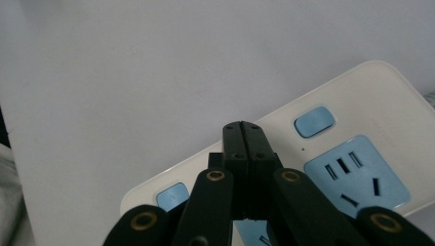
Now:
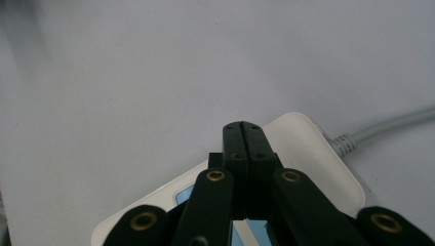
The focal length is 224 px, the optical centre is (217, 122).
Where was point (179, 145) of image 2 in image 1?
[218, 105]
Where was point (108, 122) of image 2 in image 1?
[132, 80]
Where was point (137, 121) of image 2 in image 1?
[167, 78]
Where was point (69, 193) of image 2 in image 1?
[89, 158]
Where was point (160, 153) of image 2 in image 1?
[196, 114]
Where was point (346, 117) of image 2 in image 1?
[431, 73]
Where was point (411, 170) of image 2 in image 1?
out of view
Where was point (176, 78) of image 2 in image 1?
[213, 29]
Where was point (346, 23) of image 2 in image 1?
out of view
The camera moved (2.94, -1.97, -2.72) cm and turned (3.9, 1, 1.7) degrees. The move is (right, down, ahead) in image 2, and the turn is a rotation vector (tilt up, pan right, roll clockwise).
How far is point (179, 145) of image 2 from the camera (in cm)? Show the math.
Match in image 1: (218, 105)
Lens distortion: small
Without the rotation = (218, 105) rotated by (-3.9, -1, -1.7) degrees = (214, 120)
Parallax in x = 214 - 179 = 35 px
Pixels from centre = 214 - 217 = -3 px
Depth = (focal length · move right - pixels from centre · move ahead) / parallax = (224 · 2.94 - (-3) · (-2.72)) / 35 = (658.56 - 8.16) / 35 = 650.4 / 35 = 18.6 cm
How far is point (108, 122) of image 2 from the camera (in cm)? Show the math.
Match in image 1: (132, 80)
Lens distortion: small
Without the rotation = (132, 80) rotated by (-3.9, -1, -1.7) degrees = (127, 98)
Parallax in y = 98 - 122 = -24 px
Pixels from centre = 98 - 122 = -24 px
Depth = (focal length · move down - pixels from centre · move ahead) / parallax = (224 · (-1.97) - (-24) · (-2.72)) / (-24) = (-441.28 - 65.28) / (-24) = -506.56 / (-24) = 21.1 cm
